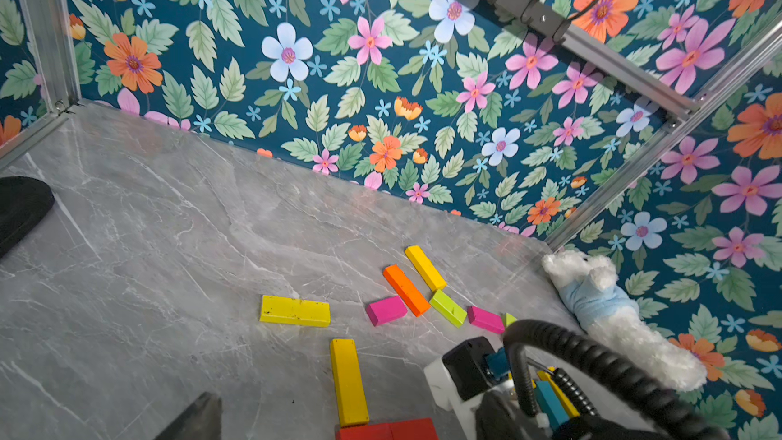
Input: Relative to the gripper, how far over to the left or right is the yellow block at pixel (342,348)?
Output: Left by 18 mm
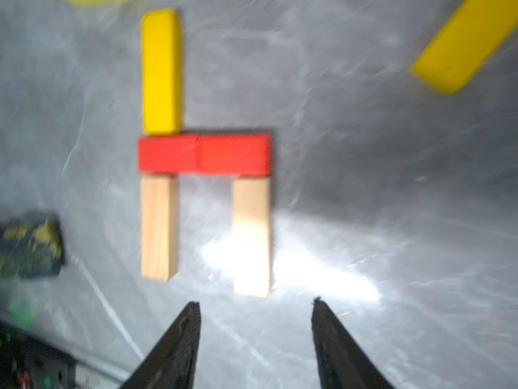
Input: Relative to the gripper, how far over to the left or right is the yellow block at pixel (161,47)?
Output: Left by 73 mm
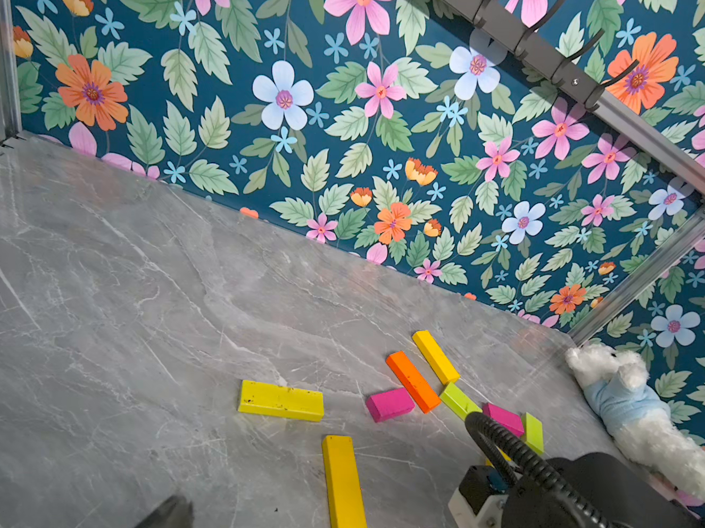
Input: Relative to the gripper, how far over to the left or right is the yellow block at pixel (349,526)?
Output: Left by 22 mm
